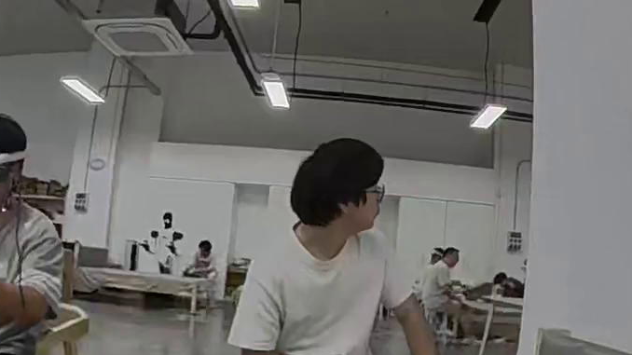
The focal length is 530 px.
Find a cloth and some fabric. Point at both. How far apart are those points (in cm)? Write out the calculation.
Cloth: pixel (307, 310), depth ≈ 140.4 cm
Fabric: pixel (21, 251), depth ≈ 137.4 cm
Gap across the image ≈ 84.6 cm
Depth gap = 140.4 − 137.4 = 3.0 cm
Straight-line distance = √(gap across the image² + depth gap²) = √(84.6² + 3.0²) = 84.7 cm
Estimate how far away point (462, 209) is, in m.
9.702
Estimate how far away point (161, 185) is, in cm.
948.9
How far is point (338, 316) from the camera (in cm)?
143.6
